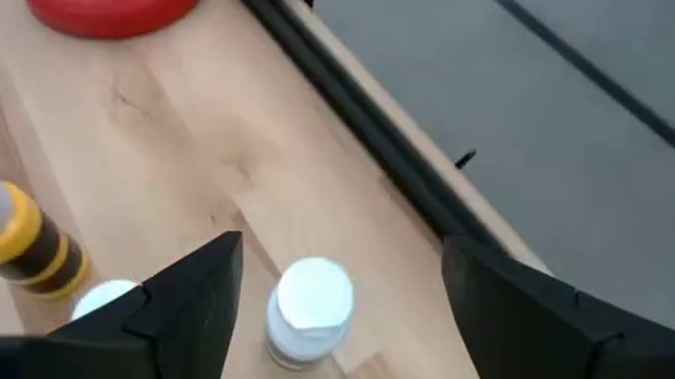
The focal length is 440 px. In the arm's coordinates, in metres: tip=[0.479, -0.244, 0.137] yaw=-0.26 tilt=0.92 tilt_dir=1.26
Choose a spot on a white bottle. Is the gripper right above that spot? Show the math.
White bottle: pixel (311, 303)
Spot straight below the gripper: (325, 304)
Error right in the image ~ -0.005 m
Error up in the image ~ 0.001 m
Image right, in the arm's axes = (cos(yaw), sin(yaw)) = (cos(-0.26), sin(-0.26)) = (0.966, -0.257)
Image up, in the arm's axes = (-sin(yaw), cos(yaw)) = (0.257, 0.966)
Move = error right * image right + error up * image up = -0.005 * (0.966, -0.257) + 0.001 * (0.257, 0.966) = (-0.005, 0.002) m
Target = tip + move = (0.479, -0.244) + (-0.005, 0.002) = (0.474, -0.242) m
Distance to move = sqrt((-0.005)**2 + 0.002**2) = 0.005 m
Lined up (within 0.02 m)? 0.005 < 0.02, so yes
